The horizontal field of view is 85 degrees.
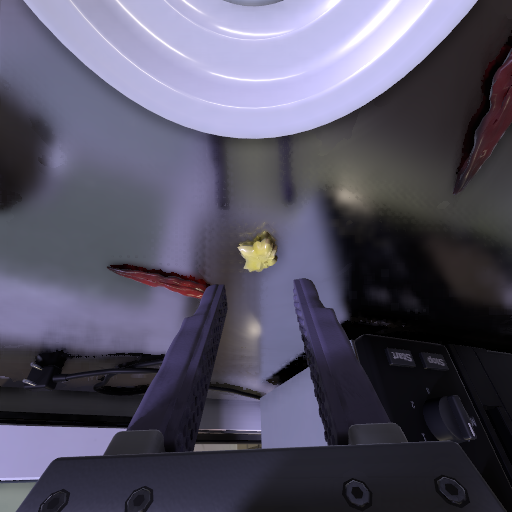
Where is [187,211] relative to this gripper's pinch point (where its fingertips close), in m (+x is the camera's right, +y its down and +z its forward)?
(-0.043, -0.050, 0.000)

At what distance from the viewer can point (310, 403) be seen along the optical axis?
1.135 ft

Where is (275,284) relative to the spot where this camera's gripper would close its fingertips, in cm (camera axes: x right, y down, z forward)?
(1.4, 0.1, 6.6)

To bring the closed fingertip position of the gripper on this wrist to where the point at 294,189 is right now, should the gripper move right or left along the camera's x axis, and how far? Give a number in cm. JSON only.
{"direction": "right", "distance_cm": 1.9}

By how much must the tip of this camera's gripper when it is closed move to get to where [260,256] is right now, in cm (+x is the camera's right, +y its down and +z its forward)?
(0.1, -2.3, 2.5)

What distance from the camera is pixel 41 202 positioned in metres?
0.16

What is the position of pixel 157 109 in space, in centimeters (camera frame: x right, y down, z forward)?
(-3.5, -5.3, 10.0)

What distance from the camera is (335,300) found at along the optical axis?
25.6 centimetres

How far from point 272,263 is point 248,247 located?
0.066 feet

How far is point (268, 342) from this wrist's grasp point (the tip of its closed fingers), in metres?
0.18

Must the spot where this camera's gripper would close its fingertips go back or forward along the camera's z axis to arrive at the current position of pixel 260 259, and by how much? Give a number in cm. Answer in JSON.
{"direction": "forward", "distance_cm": 2.7}

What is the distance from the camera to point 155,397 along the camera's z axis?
8.3cm

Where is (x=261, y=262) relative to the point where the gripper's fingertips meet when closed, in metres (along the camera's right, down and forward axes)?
(0.001, -0.018, 0.028)

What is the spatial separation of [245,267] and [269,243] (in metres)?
0.03

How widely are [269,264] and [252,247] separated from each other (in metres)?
0.02

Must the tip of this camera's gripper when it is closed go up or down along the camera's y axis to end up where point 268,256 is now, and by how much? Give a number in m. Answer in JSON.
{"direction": "up", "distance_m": 0.023}

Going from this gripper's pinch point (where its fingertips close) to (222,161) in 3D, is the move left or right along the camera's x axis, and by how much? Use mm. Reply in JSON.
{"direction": "left", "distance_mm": 19}

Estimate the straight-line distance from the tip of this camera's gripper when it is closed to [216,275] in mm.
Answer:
63

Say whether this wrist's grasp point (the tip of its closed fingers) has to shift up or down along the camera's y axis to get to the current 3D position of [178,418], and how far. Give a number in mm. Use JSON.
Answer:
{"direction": "down", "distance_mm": 22}

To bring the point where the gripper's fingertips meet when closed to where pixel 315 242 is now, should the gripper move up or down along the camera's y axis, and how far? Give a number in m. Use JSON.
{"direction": "up", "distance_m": 0.032}
